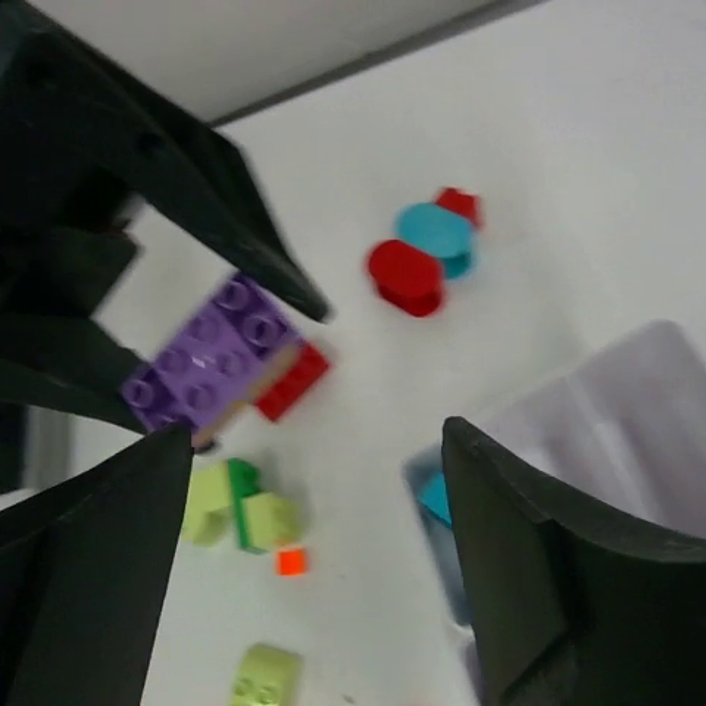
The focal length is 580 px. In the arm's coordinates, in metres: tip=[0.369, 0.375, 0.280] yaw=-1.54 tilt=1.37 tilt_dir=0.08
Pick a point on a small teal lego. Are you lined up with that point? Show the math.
Small teal lego: pixel (437, 231)
Going straight down, the gripper lands at: (435, 568)
Gap right in the picture ≈ 0.027 m
Gap up in the picture ≈ 0.231 m
Picture right, in the arm's axes = (cos(yaw), sin(yaw)) = (cos(-1.54), sin(-1.54)) = (0.031, -1.000)
Picture up, in the arm's axes = (-sin(yaw), cos(yaw)) = (1.000, 0.031)
Move = gap right × picture right + gap up × picture up = 0.027 × (0.031, -1.000) + 0.231 × (1.000, 0.031) = (0.232, -0.020) m
New position = tip + move = (0.369, 0.375) + (0.232, -0.020) = (0.601, 0.355) m
Distance to move = √(0.232² + (-0.020)²) = 0.233 m
Lined up (within 0.02 m)? 0.233 ≥ 0.02, so no
